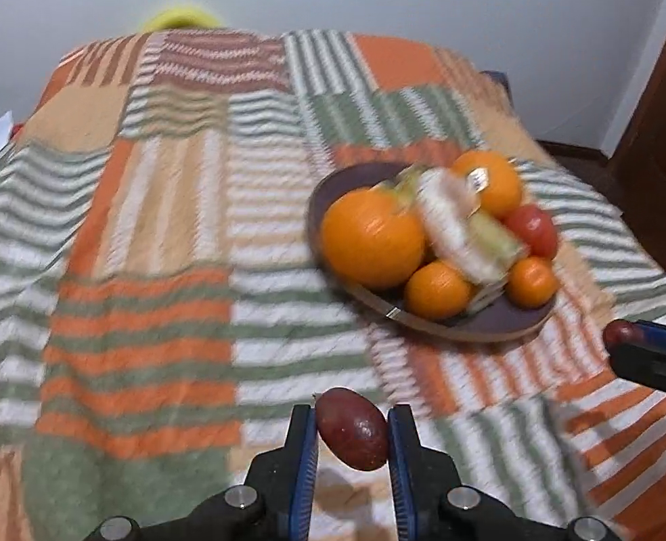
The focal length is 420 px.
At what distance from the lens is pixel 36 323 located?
196 millimetres

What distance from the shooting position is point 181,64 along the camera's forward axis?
44.9cm

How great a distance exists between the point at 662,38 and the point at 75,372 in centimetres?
239.4

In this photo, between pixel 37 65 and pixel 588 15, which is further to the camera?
pixel 588 15

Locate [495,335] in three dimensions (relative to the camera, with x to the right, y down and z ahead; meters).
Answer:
(0.095, 0.037, 0.229)

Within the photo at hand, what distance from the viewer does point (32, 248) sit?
0.23m

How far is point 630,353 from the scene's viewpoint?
5.68 inches

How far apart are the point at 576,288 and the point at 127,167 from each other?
1.261ft

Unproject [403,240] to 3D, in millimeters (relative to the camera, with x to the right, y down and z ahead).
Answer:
(39, -17, 229)

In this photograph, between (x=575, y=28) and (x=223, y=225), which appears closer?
(x=223, y=225)

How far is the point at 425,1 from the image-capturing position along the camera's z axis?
119.0 cm

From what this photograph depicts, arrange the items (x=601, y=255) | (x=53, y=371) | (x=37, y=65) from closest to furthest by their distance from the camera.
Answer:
(x=53, y=371) < (x=601, y=255) < (x=37, y=65)

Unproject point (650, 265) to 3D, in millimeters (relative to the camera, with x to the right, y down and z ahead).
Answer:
(341, -15, 355)

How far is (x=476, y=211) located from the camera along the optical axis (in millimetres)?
285

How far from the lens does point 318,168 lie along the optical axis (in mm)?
369

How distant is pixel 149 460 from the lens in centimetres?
16.8

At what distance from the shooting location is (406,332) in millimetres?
242

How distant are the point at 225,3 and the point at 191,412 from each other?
127.2 centimetres

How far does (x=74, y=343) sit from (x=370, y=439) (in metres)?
0.18

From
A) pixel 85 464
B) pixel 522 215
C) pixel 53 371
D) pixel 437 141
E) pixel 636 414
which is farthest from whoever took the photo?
pixel 437 141

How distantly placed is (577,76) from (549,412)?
6.301 ft

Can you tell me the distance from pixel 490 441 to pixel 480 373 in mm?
46
